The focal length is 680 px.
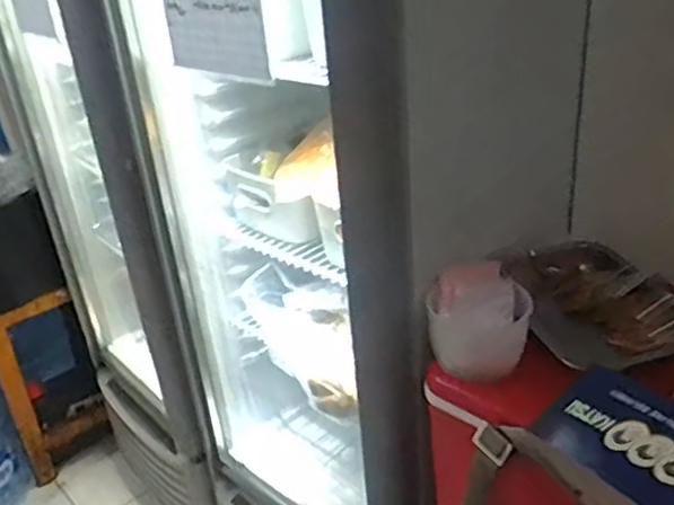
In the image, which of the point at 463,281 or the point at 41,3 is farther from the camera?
the point at 41,3

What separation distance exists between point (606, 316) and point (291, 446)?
2.534 ft

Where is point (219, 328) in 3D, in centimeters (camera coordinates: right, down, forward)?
(-22.4, 14.6, 129.5)

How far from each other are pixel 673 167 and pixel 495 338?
610 mm

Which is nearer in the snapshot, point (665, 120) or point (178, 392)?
point (665, 120)

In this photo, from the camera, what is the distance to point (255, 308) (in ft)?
3.718

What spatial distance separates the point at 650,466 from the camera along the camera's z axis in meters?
0.303

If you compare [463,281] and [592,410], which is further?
[463,281]

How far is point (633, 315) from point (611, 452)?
58.2 cm

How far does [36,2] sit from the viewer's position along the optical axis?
1.206 metres

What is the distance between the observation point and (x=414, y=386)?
36.85 inches

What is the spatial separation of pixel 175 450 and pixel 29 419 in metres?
0.481

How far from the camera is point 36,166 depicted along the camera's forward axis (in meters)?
1.581

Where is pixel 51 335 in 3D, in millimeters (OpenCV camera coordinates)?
(-761, 221, 1806)

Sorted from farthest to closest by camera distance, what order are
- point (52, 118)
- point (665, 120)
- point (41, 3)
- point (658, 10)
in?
point (52, 118) > point (41, 3) > point (665, 120) > point (658, 10)

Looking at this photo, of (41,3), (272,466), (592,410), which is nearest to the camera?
(592,410)

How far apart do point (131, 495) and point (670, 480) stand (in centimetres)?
174.9

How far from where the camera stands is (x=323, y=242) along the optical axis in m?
1.055

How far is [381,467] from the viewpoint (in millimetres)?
986

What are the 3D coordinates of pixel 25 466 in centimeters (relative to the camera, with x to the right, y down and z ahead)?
(-85.2, 58.5, 185.2)

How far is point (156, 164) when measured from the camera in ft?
3.739

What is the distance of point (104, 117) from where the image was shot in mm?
1139

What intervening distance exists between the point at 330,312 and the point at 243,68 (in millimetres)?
392
